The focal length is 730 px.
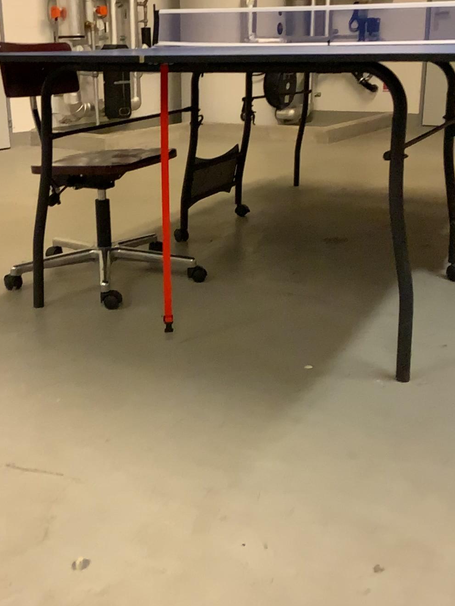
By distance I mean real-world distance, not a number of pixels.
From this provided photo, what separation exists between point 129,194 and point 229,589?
7.50 ft

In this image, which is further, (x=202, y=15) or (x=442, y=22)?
(x=202, y=15)

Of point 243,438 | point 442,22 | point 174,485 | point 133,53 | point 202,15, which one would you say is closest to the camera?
point 174,485

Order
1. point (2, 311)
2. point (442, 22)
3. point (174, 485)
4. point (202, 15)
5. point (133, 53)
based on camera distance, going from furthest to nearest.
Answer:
point (202, 15) > point (442, 22) > point (2, 311) > point (133, 53) > point (174, 485)

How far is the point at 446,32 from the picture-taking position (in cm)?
252

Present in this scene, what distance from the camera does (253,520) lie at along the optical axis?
125 cm

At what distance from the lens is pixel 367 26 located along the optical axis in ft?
8.62

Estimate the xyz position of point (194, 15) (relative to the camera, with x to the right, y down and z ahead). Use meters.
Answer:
(-0.13, -1.18, 2.92)

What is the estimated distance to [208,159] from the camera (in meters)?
3.09

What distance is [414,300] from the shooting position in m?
2.27

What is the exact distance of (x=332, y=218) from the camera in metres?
3.27

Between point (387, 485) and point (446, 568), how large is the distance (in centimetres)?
22

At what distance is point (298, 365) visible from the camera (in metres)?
1.83

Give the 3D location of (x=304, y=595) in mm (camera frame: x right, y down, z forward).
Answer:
(111, 420, 1091)

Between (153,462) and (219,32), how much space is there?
1980 millimetres

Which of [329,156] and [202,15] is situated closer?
[202,15]

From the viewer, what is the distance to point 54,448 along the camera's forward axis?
1.46 metres

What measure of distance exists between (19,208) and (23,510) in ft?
8.09

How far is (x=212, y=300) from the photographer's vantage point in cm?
227

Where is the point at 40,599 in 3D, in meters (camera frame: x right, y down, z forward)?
(-0.27, 0.43, 1.08)

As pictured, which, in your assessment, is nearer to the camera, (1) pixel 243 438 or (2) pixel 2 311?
(1) pixel 243 438

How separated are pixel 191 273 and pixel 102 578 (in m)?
1.50

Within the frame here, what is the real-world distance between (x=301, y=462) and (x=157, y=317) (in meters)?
0.80
